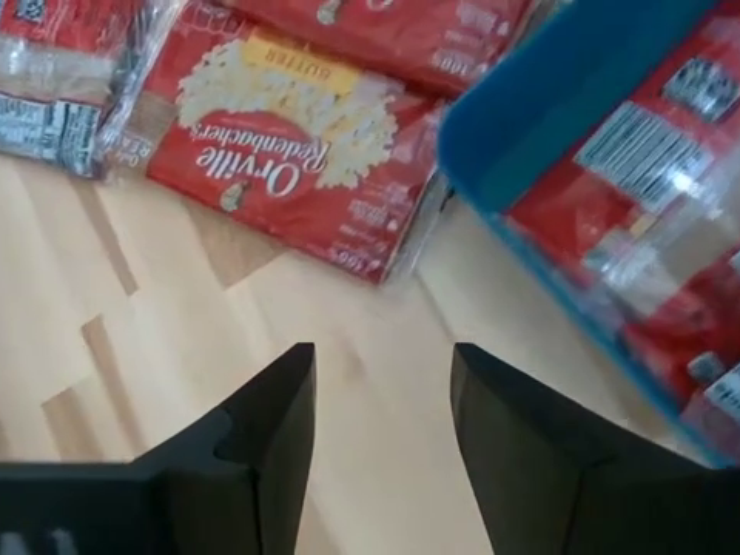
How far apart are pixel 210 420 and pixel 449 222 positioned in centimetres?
20.1

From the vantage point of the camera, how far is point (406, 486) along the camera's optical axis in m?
0.245

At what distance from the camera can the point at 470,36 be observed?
243 mm

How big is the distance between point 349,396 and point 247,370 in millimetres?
58

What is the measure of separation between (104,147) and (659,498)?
0.313 metres

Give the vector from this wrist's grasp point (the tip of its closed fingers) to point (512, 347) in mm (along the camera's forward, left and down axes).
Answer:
(131, -64, 14)

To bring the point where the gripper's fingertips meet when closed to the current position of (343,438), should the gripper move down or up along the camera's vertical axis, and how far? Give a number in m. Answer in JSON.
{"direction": "down", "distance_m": 0.063}

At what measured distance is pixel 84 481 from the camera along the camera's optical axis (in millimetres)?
32

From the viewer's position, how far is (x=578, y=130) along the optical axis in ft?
0.696

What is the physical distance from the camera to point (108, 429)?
10.94 inches

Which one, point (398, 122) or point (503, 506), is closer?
point (503, 506)

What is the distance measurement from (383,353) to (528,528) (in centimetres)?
18.1

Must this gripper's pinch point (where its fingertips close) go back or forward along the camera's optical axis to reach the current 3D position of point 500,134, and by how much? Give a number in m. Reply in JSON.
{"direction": "forward", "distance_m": 0.094}

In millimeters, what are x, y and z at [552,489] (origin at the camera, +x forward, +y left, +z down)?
(66, -24, 27)

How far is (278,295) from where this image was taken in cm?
26.7

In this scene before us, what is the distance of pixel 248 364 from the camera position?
266 mm

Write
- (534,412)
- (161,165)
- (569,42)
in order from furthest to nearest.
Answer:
(161,165) → (569,42) → (534,412)

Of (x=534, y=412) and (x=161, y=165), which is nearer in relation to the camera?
(x=534, y=412)

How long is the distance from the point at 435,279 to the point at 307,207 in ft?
0.247

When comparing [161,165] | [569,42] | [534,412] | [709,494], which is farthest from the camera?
[161,165]

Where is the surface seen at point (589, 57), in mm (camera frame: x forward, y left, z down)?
(201, -86, -86)

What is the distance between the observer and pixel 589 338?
23.2cm

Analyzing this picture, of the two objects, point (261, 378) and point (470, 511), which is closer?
point (261, 378)

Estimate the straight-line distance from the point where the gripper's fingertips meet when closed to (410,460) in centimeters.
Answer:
15.5

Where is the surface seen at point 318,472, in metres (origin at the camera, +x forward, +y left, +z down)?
(0.253, 0.027, 0.100)

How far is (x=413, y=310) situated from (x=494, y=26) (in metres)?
0.142

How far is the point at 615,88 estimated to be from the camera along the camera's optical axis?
208mm
